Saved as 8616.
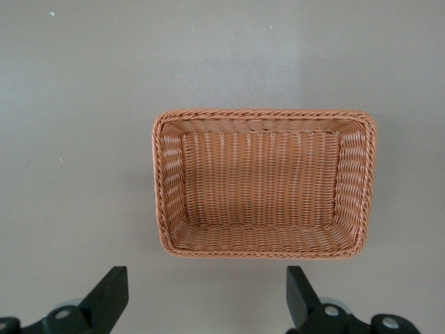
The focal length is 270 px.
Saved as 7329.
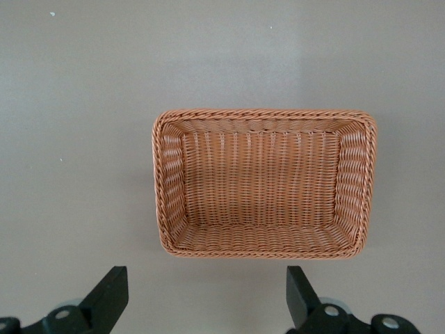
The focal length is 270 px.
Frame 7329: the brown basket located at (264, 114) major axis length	0.34 m
